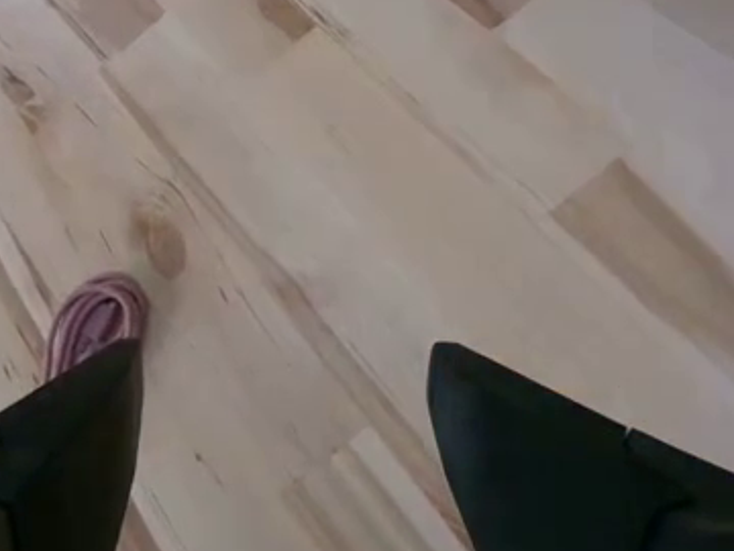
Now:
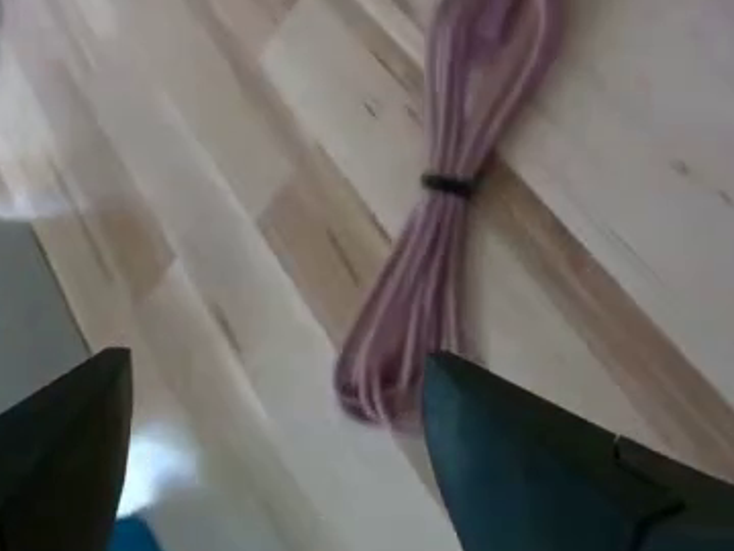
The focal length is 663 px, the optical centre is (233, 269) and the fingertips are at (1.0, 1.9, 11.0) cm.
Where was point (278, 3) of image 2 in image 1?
out of view
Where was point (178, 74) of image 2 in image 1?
out of view
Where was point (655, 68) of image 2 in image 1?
[190, 382]
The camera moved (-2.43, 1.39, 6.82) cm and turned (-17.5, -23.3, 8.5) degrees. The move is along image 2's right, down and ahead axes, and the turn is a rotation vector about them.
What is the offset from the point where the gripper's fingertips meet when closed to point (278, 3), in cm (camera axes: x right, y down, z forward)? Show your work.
Match in image 1: out of view, so can't triangulate
Depth by eye ≈ 26.0 cm
Right of the camera = (x - centre x) × depth / focal length = (278 - 233) × 26.0 / 663 = 1.8 cm
Down from the camera = (y - centre y) × depth / focal length = (3 - 269) × 26.0 / 663 = -10.4 cm
From the fingertips = (right, down, depth) - fingertips = (1.8, -10.4, 26.0) - (1.0, 1.9, 11.0) = (0.8, -12.3, 15.0) cm
Between the fingers? no
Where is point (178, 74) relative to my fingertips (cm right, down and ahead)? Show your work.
Match in image 1: out of view, so can't triangulate
Depth by eye ≈ 30.1 cm
Right of the camera = (x - centre x) × depth / focal length = (178 - 233) × 30.1 / 663 = -2.5 cm
Down from the camera = (y - centre y) × depth / focal length = (74 - 269) × 30.1 / 663 = -8.9 cm
From the fingertips = (right, down, depth) - fingertips = (-2.5, -8.9, 30.1) - (1.0, 1.9, 11.0) = (-3.5, -10.8, 19.1) cm
Between the fingers? no
